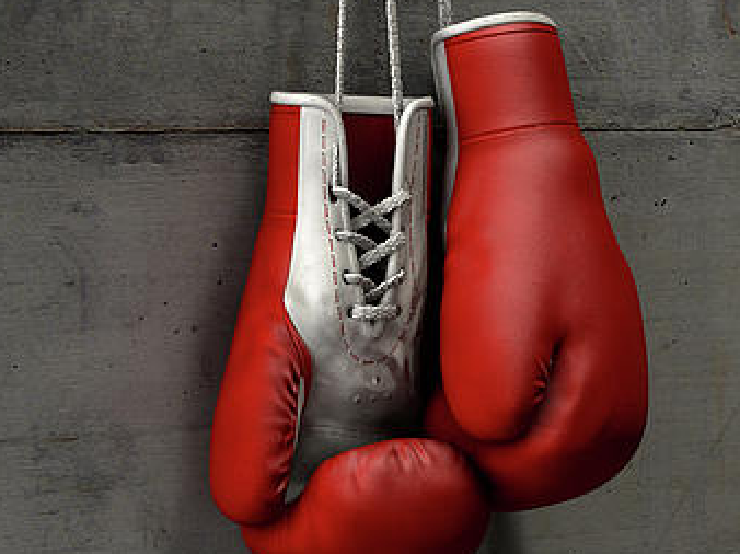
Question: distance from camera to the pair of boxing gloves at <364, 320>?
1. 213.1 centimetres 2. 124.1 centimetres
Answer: 2

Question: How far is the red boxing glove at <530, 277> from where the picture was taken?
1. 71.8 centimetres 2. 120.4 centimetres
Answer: 2

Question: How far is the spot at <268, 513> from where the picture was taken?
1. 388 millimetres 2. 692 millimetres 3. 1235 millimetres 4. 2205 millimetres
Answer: 3

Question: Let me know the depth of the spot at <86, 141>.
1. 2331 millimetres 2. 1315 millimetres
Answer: 2

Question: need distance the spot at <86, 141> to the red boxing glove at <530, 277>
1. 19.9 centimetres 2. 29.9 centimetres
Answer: 2

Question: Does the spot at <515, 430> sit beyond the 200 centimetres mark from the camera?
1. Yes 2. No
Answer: 2

